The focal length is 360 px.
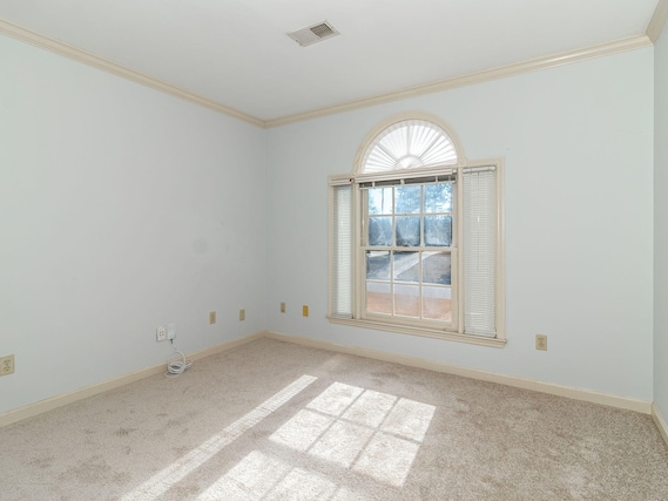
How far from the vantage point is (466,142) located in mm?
3086

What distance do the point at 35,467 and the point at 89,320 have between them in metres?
1.09

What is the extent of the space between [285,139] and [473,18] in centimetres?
241

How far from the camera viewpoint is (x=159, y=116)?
321 centimetres

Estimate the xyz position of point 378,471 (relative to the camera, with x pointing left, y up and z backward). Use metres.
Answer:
(-0.23, -1.14, -1.86)

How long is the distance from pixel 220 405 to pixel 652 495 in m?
2.49

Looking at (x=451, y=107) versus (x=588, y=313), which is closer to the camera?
(x=588, y=313)

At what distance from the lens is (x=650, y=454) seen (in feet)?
6.42

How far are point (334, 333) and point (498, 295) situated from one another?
171 centimetres

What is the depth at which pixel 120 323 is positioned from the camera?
2951mm

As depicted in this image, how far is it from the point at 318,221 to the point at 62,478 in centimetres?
284

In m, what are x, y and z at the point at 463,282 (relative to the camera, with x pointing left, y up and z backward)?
(-1.12, -0.28, -3.10)

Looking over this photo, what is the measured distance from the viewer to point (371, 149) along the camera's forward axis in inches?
143

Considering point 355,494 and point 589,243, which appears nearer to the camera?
point 355,494

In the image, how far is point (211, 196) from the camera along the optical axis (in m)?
3.70

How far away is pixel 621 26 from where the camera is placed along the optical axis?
2293 mm

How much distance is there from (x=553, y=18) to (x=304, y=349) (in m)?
3.46

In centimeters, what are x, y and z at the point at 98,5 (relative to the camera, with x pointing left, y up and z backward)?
(139, 145, -215)

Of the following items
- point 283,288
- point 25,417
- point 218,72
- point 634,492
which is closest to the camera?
point 634,492

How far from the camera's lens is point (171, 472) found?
1.85 metres

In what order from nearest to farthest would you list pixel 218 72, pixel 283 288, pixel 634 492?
pixel 634 492 → pixel 218 72 → pixel 283 288

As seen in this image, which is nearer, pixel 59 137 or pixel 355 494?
pixel 355 494

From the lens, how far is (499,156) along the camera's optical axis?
9.63 ft
